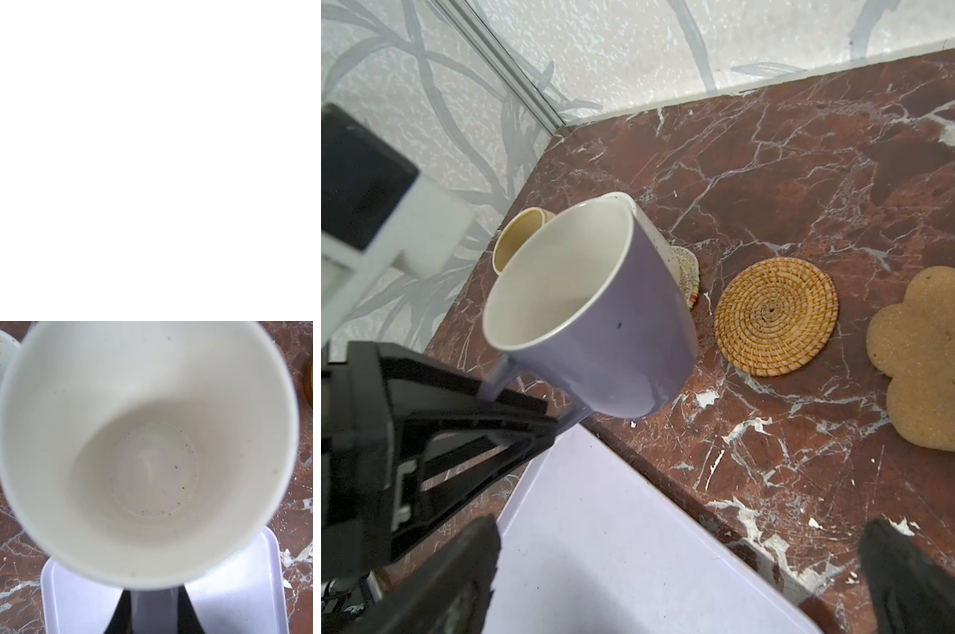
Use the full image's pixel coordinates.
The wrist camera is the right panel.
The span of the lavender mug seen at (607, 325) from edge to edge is 9.9 cm.
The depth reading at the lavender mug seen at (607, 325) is 15.3 cm.
